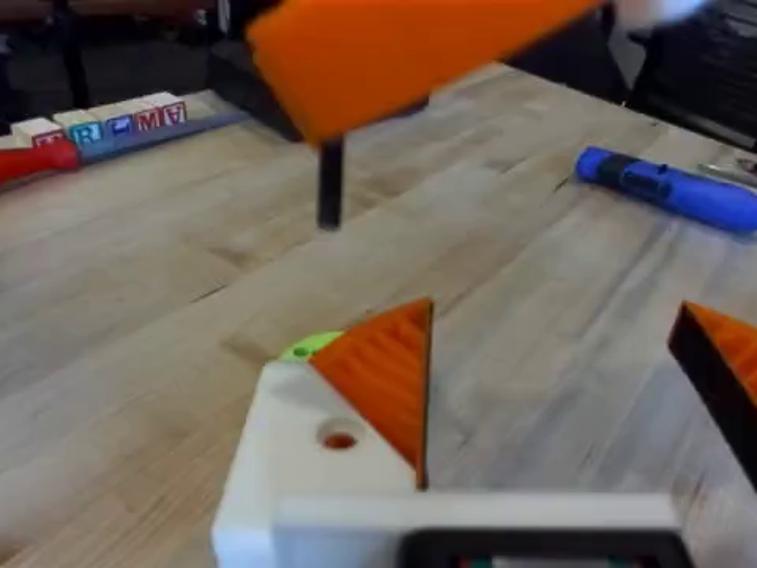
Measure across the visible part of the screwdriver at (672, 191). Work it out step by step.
Physical span ≈ 4.4 cm
Edge pixels: (667, 210), (680, 170)
Span in pixels = √((680 − 667)² + (210 − 170)²) = 42 px
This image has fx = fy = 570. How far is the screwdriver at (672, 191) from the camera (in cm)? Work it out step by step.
Depth = focal length × physical span ÷ span in pixels = 570 × 4.4 ÷ 42 = 59.7 cm
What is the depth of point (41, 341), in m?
0.36
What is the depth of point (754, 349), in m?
0.14
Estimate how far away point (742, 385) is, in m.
0.13
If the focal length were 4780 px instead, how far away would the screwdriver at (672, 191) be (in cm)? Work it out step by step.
Depth = focal length × physical span ÷ span in pixels = 4780 × 4.4 ÷ 42 = 500.8 cm
